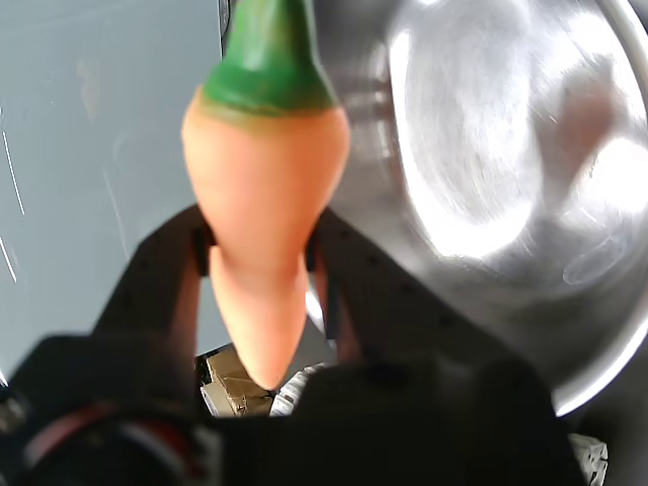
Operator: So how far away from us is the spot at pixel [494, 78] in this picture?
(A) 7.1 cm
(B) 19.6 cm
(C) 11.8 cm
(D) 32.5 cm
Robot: (B) 19.6 cm
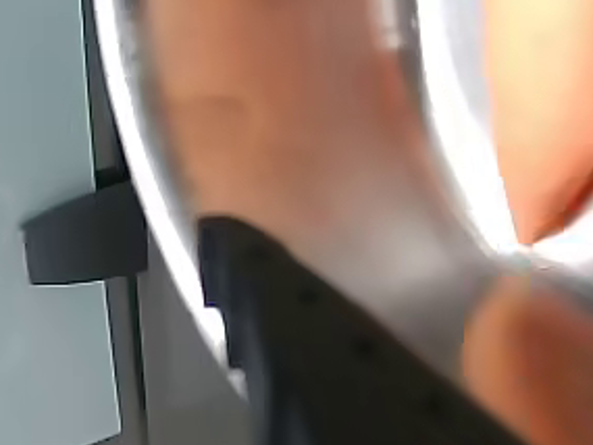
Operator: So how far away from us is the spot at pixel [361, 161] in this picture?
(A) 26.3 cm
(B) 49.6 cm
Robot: (A) 26.3 cm
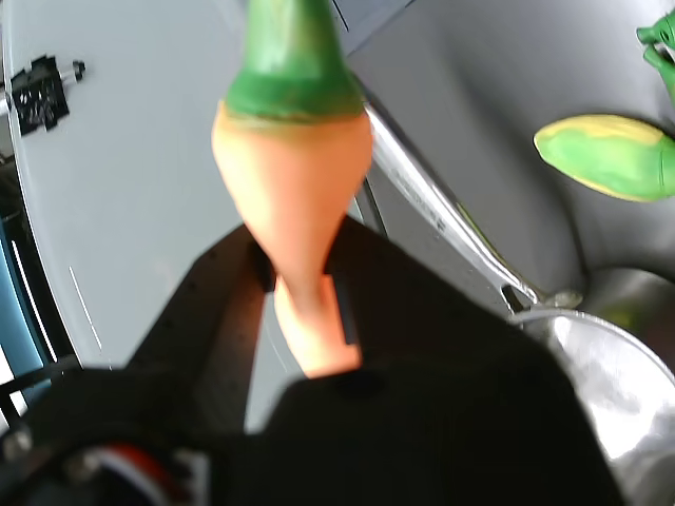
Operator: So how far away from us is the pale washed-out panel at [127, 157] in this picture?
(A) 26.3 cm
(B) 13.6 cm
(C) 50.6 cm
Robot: (C) 50.6 cm
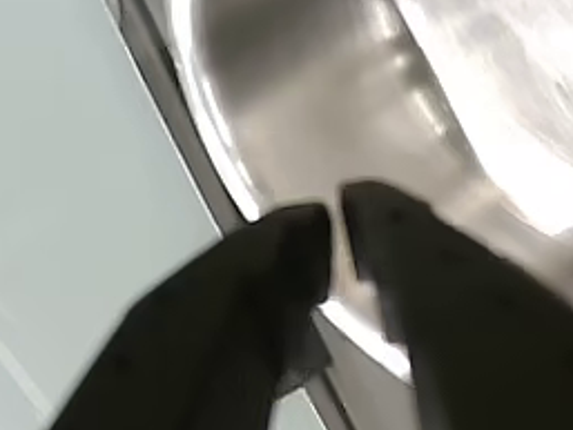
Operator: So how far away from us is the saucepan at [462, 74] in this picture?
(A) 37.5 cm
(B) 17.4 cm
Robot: (A) 37.5 cm
